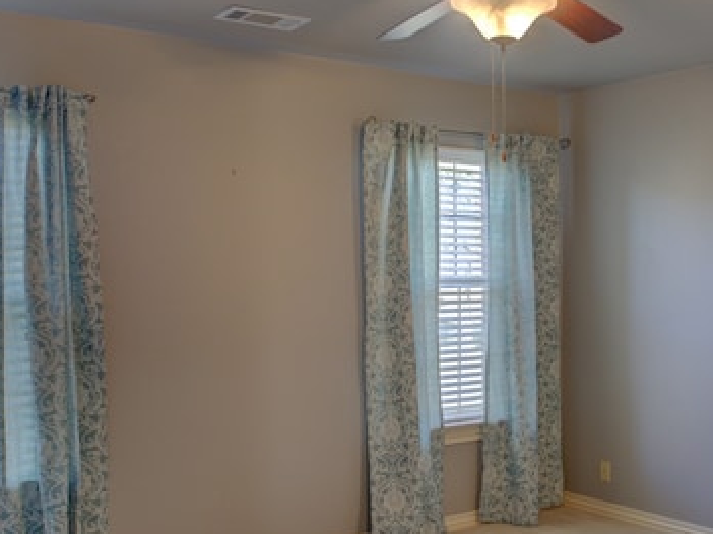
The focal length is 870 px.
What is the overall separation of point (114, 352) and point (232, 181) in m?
0.97

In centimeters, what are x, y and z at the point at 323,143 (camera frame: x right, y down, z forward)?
(-16, -64, 455)

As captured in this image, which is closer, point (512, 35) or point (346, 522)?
point (512, 35)

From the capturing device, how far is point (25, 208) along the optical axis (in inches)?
146

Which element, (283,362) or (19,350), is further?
(283,362)

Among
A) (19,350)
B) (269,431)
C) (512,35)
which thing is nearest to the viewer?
(512,35)

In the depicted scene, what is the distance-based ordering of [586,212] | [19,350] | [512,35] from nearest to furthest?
[512,35]
[19,350]
[586,212]

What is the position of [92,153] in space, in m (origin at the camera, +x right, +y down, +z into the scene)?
(-1.15, -0.50, 3.97)

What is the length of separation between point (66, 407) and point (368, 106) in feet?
6.98

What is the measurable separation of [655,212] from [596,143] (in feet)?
1.99

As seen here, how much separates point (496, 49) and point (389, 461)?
7.20 feet

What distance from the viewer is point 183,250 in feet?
13.7

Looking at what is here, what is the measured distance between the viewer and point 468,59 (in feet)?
14.9

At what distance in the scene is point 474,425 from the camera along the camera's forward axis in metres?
5.02

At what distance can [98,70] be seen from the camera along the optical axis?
3988 mm

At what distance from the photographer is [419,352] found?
4.71 m

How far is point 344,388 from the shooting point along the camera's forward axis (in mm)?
4583

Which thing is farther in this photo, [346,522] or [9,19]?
[346,522]

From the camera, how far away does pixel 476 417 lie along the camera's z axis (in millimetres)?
5044

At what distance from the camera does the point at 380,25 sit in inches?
155

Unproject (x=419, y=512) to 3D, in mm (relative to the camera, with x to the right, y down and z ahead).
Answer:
(334, 1294, 4551)

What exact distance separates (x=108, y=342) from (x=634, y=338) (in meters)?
2.89

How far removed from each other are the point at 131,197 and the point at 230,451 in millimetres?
1282
